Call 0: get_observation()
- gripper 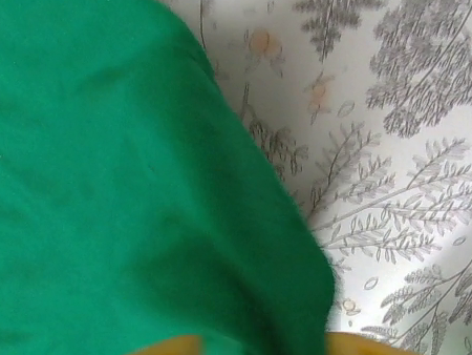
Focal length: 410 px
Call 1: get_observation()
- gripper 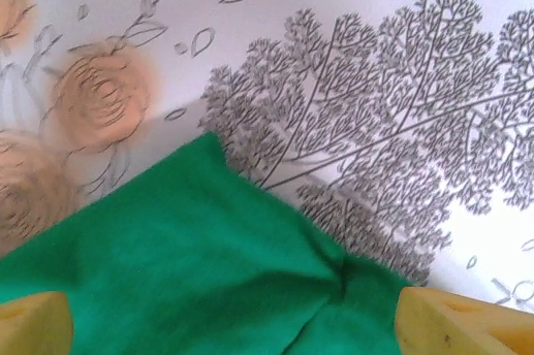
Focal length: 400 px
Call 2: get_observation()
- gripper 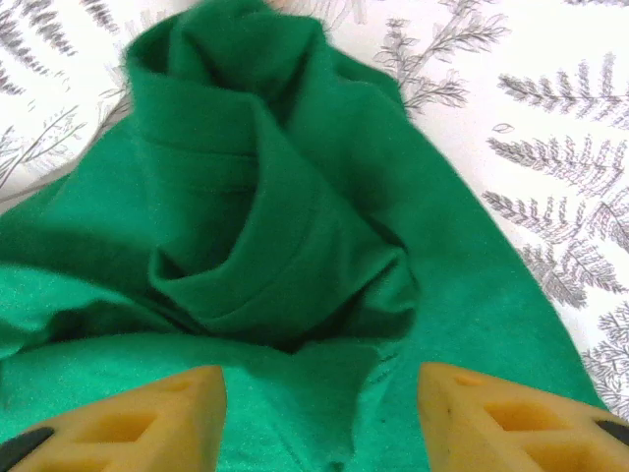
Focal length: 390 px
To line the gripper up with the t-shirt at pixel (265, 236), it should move 1 inch to the left and 1 inch up.
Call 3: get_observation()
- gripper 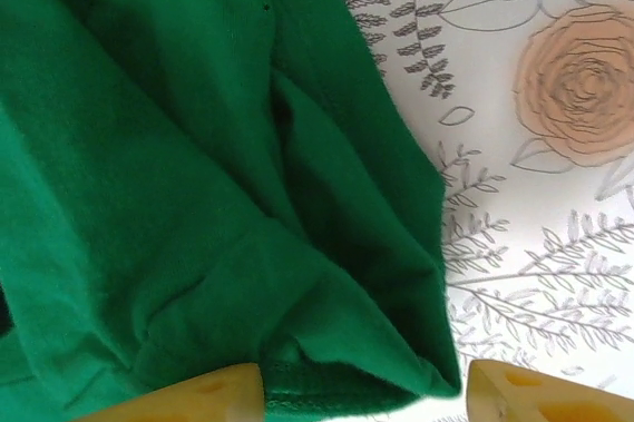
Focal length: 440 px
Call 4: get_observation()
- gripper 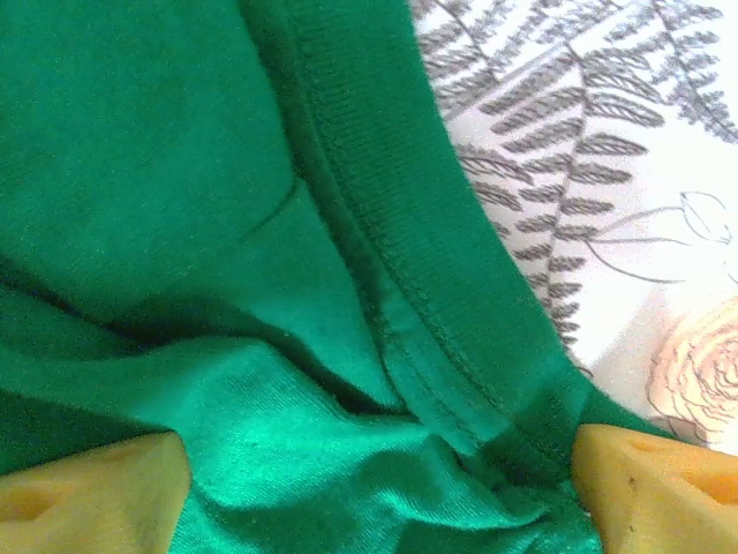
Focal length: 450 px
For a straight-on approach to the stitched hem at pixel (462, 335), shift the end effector 1 inch to the right and 1 inch up.
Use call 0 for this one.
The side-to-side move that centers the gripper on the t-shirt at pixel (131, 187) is 3 inches to the left.
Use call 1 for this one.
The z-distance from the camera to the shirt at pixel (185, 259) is 4 inches.
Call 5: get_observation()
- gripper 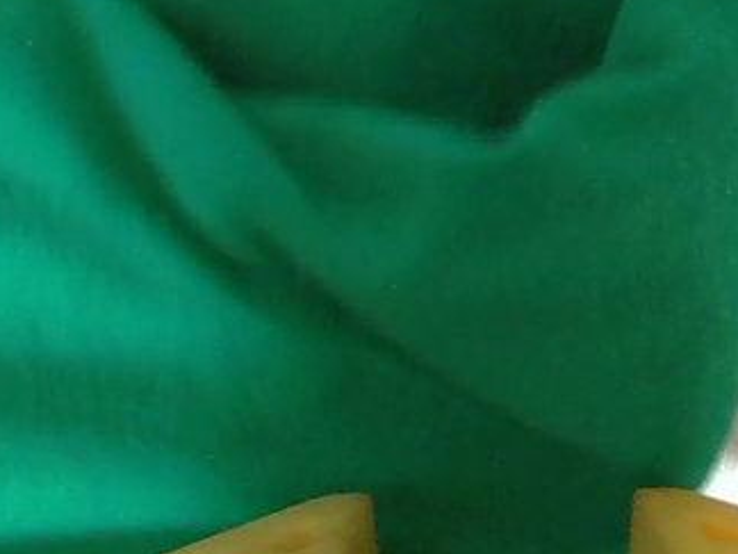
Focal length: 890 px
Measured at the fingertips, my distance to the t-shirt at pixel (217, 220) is 2 inches.
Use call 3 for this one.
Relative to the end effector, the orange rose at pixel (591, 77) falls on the right.
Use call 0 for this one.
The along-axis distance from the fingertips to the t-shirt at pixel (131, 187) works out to 6 inches.
